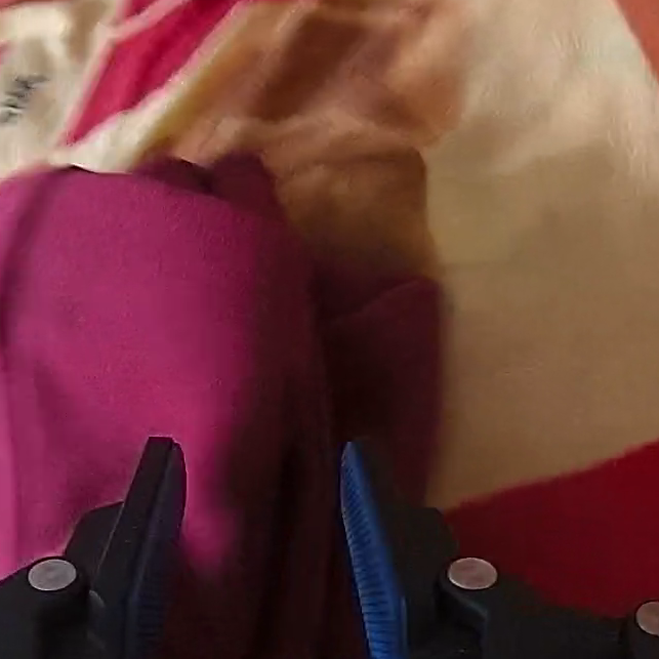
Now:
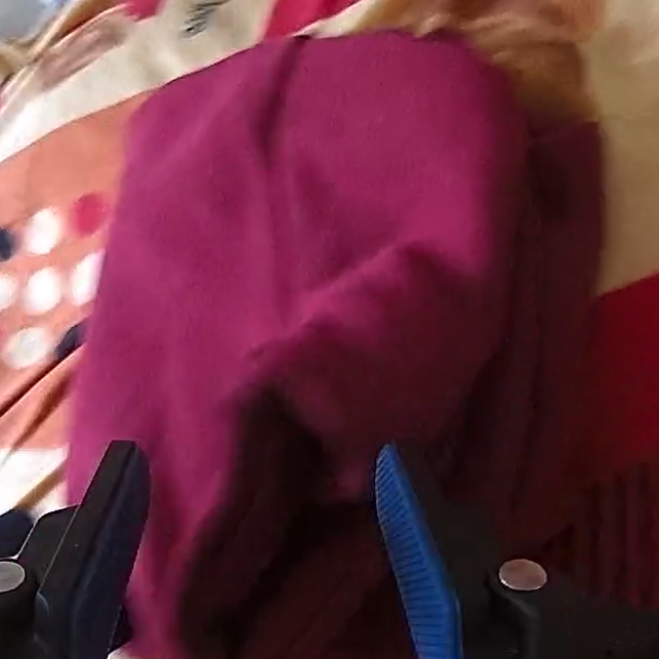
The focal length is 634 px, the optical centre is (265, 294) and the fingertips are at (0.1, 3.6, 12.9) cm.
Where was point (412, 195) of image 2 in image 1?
[152, 420]
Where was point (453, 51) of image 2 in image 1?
[211, 207]
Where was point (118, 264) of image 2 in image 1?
out of view
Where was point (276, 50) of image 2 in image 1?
[28, 190]
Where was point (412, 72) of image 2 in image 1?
[159, 241]
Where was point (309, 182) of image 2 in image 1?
[46, 389]
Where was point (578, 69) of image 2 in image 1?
[417, 192]
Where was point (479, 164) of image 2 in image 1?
[226, 384]
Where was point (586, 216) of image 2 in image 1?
[417, 418]
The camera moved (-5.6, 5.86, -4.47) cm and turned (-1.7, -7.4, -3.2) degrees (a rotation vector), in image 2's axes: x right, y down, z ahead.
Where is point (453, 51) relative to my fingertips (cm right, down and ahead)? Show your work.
Match in image 1: (211, 207)
Lens distortion: too large to triangulate
Depth by eye ≈ 19.7 cm
Right of the camera ≈ 6.4 cm
Down from the camera ≈ -8.3 cm
From the fingertips = (right, down, depth) - fingertips = (6.4, -8.3, 19.7) - (0.1, 3.6, 12.9) = (6.3, -11.9, 6.8) cm
Between the fingers? no
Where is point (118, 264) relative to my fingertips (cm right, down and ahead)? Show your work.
Match in image 1: out of view, so can't triangulate
Depth by eye ≈ 26.5 cm
Right of the camera ≈ -6.3 cm
Down from the camera ≈ -1.3 cm
From the fingertips = (right, down, depth) - fingertips = (-6.3, -1.3, 26.5) - (0.1, 3.6, 12.9) = (-6.4, -4.9, 13.6) cm
Between the fingers? no
